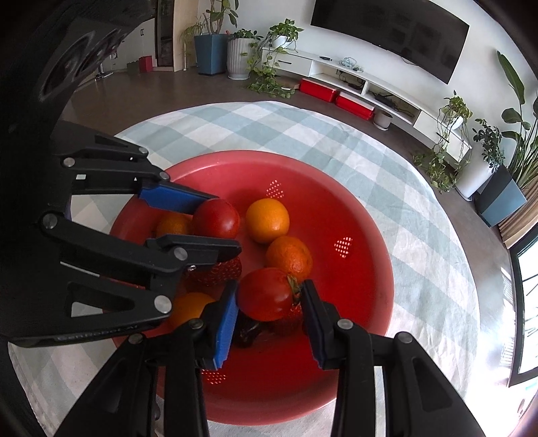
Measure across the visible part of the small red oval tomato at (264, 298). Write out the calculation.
Physical span ≈ 3.0 cm
Edges: (257, 270), (271, 321)
Span in pixels = √((271 − 257)² + (321 − 270)²) = 53 px
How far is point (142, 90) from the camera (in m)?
1.586
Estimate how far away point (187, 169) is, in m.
0.153
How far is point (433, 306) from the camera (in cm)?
17.2
